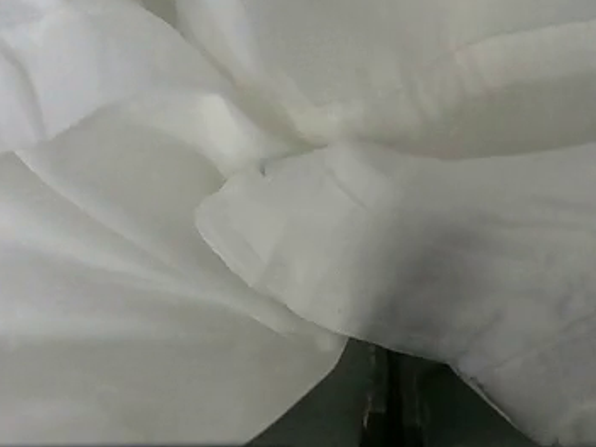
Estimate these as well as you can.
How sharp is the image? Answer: The image is rather soft and lacks fine detail.
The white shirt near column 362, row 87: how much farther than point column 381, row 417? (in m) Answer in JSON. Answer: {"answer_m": 0.035}
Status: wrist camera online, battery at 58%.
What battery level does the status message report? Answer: The battery is reported at 58%.
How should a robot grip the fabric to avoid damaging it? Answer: Pinch an edge gently, without yanking
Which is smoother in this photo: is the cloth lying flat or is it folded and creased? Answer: Folded and creased
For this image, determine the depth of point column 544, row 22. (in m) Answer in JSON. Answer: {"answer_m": 0.115}
